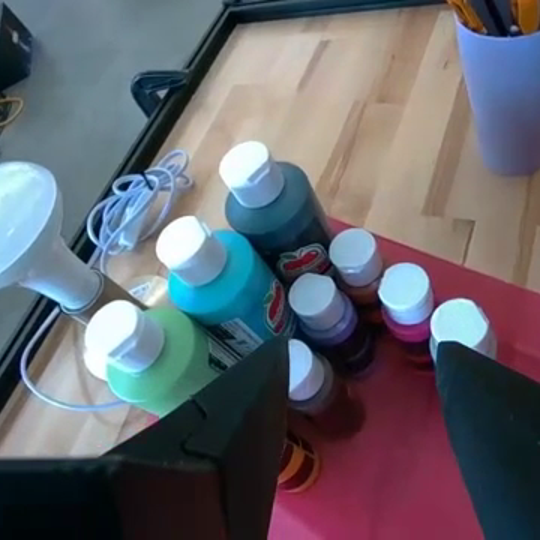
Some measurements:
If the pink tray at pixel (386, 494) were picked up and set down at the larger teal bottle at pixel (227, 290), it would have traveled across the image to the left.
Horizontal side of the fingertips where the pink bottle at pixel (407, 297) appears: right
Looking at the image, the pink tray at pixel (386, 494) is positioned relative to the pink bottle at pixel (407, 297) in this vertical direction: down.
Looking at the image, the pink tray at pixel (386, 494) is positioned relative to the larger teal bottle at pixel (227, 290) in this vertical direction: down.
